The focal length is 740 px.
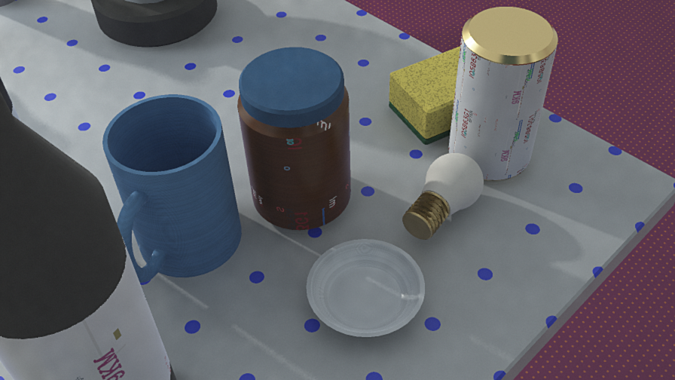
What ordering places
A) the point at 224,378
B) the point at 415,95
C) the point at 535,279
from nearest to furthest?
the point at 224,378
the point at 535,279
the point at 415,95

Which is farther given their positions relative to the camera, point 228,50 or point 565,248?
point 228,50

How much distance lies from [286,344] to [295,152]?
0.418ft

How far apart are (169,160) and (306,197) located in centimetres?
10.6

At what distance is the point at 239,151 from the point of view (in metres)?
0.617

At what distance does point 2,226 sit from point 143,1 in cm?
46.2

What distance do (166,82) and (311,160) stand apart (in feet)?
0.794

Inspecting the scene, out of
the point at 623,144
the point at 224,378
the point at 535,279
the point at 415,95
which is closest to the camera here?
the point at 224,378

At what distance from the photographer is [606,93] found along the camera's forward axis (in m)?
2.053

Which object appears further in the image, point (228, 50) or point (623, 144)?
point (623, 144)

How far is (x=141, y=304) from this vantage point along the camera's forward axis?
0.376m

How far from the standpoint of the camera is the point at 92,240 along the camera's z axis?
314 millimetres

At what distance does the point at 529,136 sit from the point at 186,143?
0.255m

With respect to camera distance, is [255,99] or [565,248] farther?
[565,248]

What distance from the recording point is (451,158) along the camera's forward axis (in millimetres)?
544

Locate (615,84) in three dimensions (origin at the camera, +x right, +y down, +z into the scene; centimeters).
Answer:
(78.0, -29.5, 207.6)

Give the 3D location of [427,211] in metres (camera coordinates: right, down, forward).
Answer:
(0.064, 0.015, 0.524)

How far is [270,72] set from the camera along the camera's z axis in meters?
0.496

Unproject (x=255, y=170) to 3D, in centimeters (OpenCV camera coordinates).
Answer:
(-5.8, -1.4, 52.1)

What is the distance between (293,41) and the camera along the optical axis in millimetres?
718

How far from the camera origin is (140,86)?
2.223 feet

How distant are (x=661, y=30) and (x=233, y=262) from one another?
207.5 cm

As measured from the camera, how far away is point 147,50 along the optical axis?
2.344 ft
